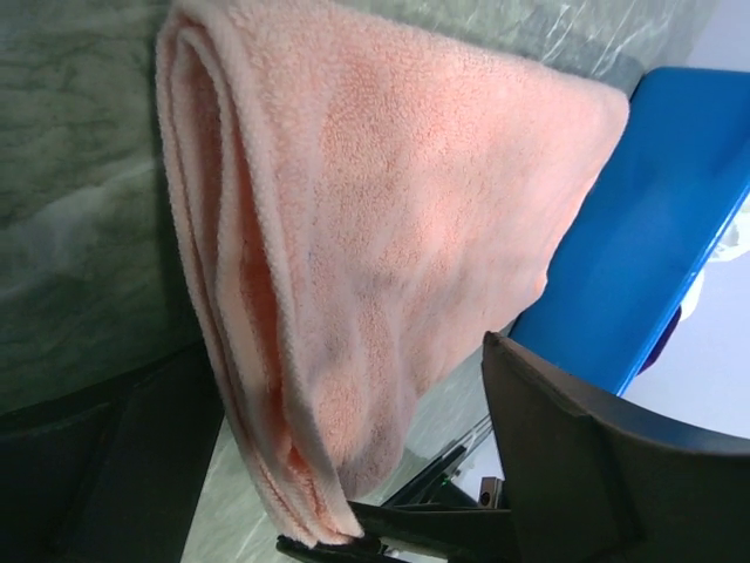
I need the approach-axis distance from the fingertips to the pink towel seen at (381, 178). Use millimeters. -> Looks like 32 mm.
What's the horizontal offset of the pink towel from the tool tip in this view, in millimeters? -> It's 8 mm right.
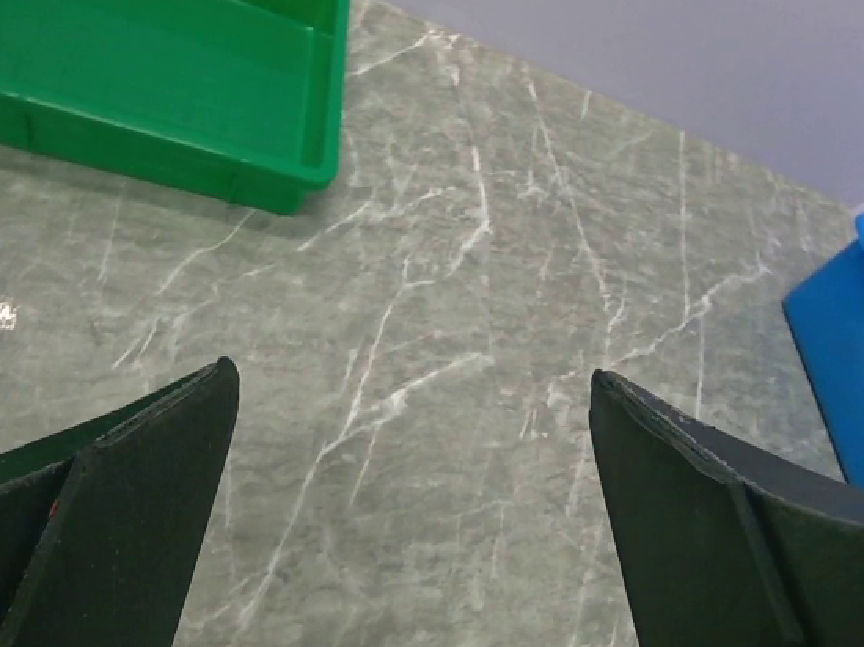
I need the approach-axis distance from the fingertips to the green tray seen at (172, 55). Use millimeters. -> Looks like 374 mm.
What's the horizontal offset of the green tray from the tool tip in this view, in millimeters? -> It's 207 mm left.
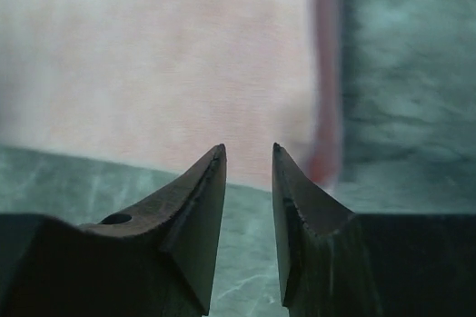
I need the approach-axis distance from the fingertips to the pink towel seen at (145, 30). Use millimeters. -> Looks like 82 mm.
What's the horizontal offset of the pink towel from the tool tip in this view, in millimeters? -> It's 60 mm left.
